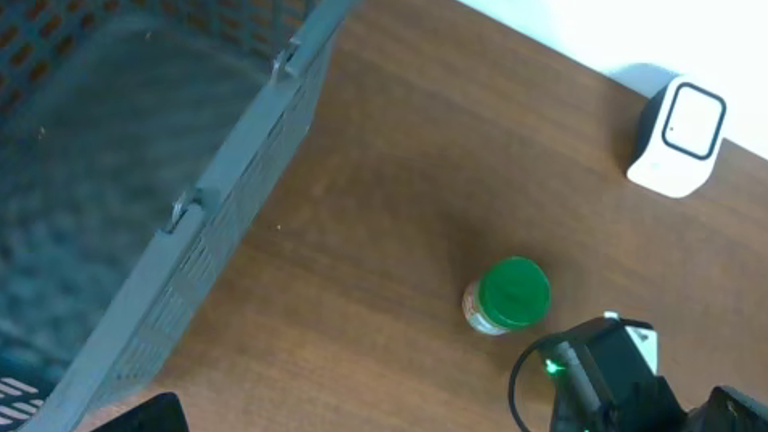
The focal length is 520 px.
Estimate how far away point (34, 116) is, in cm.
50.4
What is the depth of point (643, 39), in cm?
66.2
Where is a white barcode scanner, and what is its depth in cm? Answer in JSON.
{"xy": [685, 110], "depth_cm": 64.1}
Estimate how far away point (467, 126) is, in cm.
64.4
